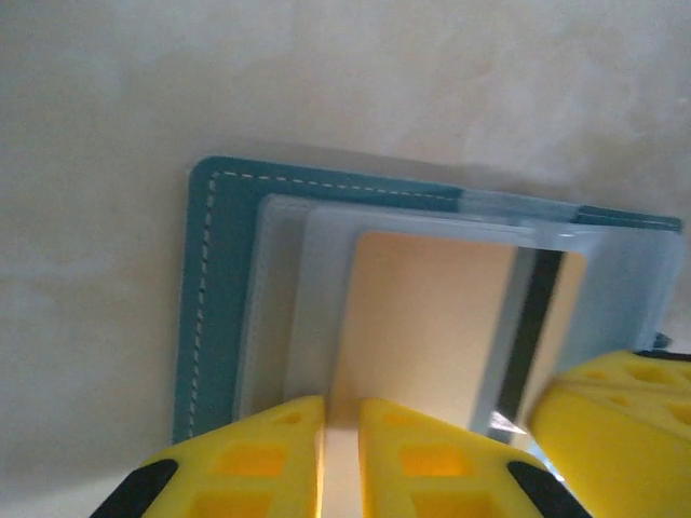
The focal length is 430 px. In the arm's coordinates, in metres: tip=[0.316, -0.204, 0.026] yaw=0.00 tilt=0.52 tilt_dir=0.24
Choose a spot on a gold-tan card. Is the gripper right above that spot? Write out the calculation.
Gold-tan card: pixel (432, 325)
Where the gripper would land: (337, 411)
Error right in the picture ≈ 0.024 m
Error up in the picture ≈ 0.017 m
Picture right, in the arm's axes = (cos(yaw), sin(yaw)) = (cos(0.00), sin(0.00)) = (1.000, 0.000)
Picture up, in the arm's axes = (-sin(yaw), cos(yaw)) = (0.000, 1.000)
Move = error right × picture right + error up × picture up = 0.024 × (1.000, 0.000) + 0.017 × (0.000, 1.000) = (0.024, 0.017) m
New position = tip + move = (0.316, -0.204) + (0.024, 0.017) = (0.340, -0.187) m
Length of the move = √(0.024² + 0.017²) = 0.029 m
Lined up (within 0.02 m)? 0.029 ≥ 0.02, so no
